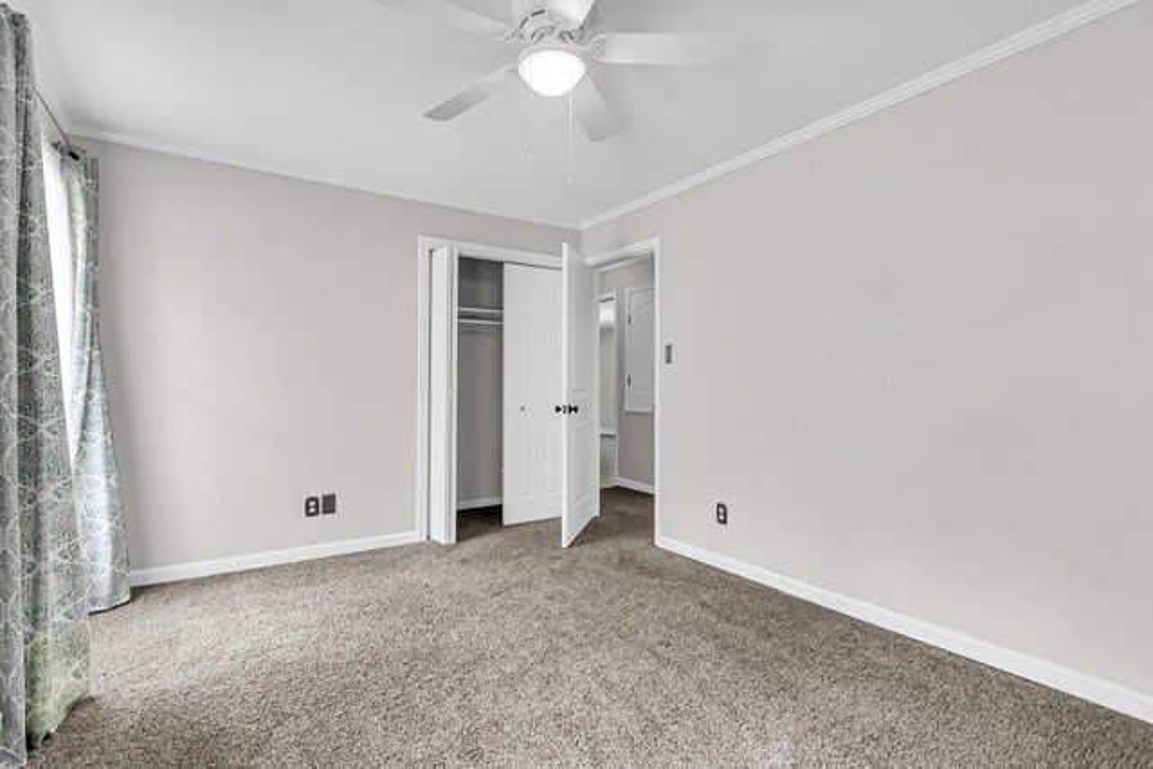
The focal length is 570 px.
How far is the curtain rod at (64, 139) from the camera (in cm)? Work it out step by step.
Edges: (36, 94), (81, 160)
Physical span: about 37.9 cm
Span in pixels = sqrt((81 - 36)^2 + (160 - 94)^2) = 80 px
Distance = focal length * physical span / span in pixels = 570 * 37.9 / 80 = 270.0 cm
